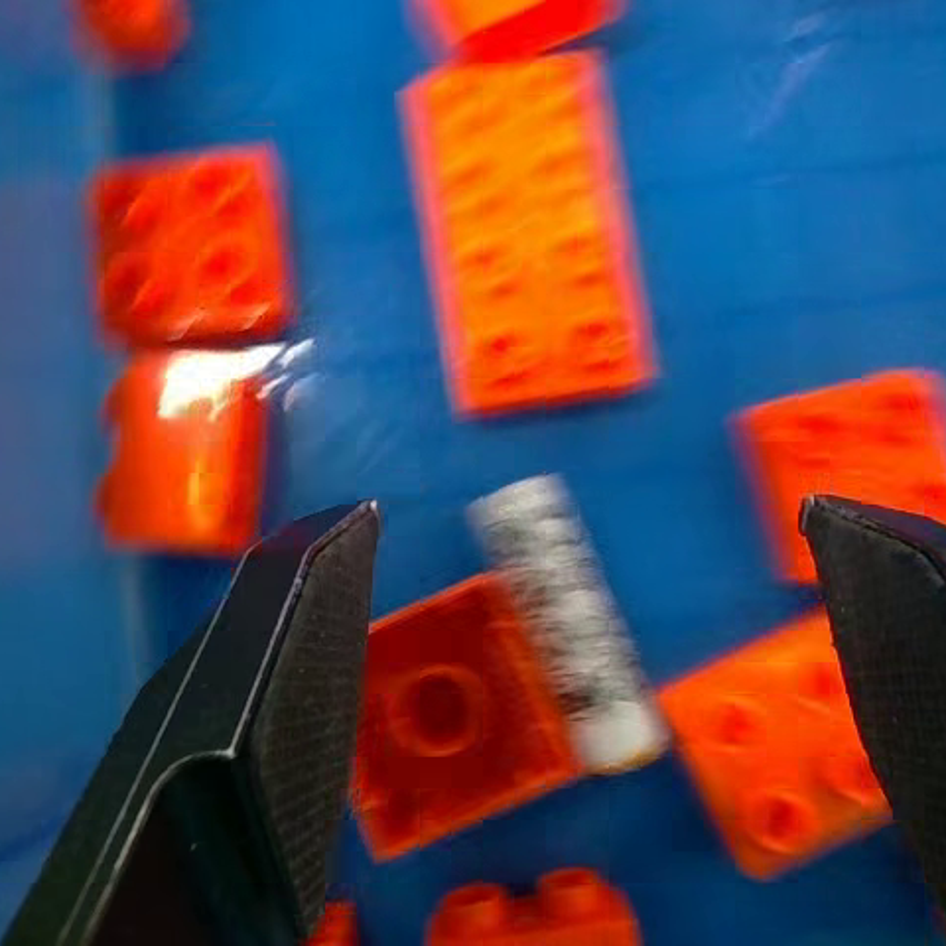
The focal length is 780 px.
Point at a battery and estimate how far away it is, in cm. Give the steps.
Position in the image: (564, 621)
Edge pixels: (509, 483), (632, 767)
Apparent span = √((632 - 509)² + (767 - 483)²) = 309 px
Physical span ≈ 4.6 cm
Distance from the camera = focal length × physical span / apparent span = 780 × 4.6 / 309 = 11.6 cm
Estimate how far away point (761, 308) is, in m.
0.141
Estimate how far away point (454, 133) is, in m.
0.132
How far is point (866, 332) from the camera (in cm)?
14.1
